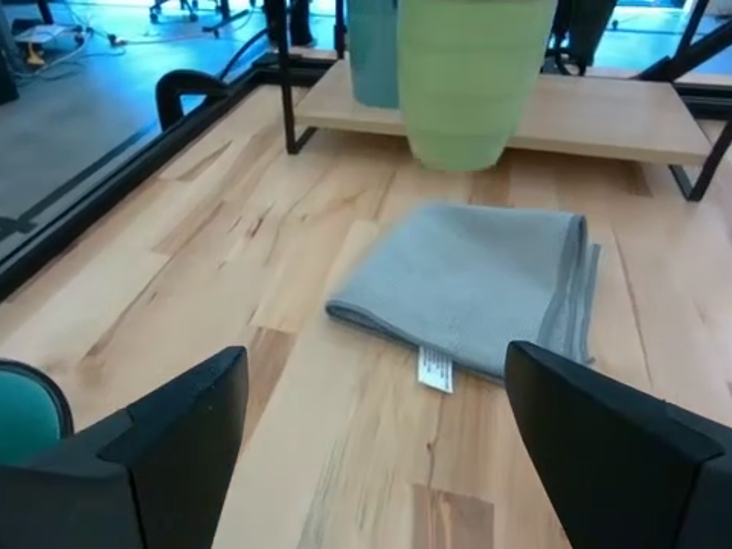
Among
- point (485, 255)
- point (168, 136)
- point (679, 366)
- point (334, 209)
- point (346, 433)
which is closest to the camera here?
point (346, 433)

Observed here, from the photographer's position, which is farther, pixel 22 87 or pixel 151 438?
pixel 22 87

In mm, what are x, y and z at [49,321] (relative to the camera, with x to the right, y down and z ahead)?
(-226, 33, 335)

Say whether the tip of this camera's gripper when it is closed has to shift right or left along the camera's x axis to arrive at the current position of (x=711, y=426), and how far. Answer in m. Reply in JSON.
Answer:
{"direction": "right", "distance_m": 0.045}

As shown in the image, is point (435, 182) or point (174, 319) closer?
point (174, 319)

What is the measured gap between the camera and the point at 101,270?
14.99 inches

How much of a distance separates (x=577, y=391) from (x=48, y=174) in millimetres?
2692

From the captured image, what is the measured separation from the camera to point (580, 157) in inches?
21.79

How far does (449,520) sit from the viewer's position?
9.49 inches

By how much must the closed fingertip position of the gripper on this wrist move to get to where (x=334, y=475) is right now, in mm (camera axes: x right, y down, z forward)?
(-18, 85, 146)

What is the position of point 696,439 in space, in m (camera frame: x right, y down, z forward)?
(0.042, 0.021, 0.066)

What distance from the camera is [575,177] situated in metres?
0.52

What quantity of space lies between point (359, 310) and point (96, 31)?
497.5 centimetres

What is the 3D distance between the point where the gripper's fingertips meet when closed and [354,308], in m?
0.22

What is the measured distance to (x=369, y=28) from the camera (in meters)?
0.47

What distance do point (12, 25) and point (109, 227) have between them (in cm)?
430.8

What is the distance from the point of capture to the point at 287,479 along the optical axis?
0.829ft

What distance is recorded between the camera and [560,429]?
0.09 metres

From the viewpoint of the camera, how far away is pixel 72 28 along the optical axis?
3686 mm

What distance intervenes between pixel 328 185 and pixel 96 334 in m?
0.26

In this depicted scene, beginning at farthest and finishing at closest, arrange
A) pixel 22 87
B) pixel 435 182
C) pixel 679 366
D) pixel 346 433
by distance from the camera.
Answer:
1. pixel 22 87
2. pixel 435 182
3. pixel 679 366
4. pixel 346 433

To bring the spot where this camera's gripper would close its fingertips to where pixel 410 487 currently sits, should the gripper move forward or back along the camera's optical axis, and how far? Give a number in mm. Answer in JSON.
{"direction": "forward", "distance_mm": 143}

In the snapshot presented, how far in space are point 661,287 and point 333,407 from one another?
0.27 m

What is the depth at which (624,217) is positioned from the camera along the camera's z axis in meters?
0.46

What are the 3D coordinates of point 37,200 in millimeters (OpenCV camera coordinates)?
(-1437, -324, 2045)

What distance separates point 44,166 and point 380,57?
2.41m

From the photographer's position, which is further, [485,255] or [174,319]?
[485,255]
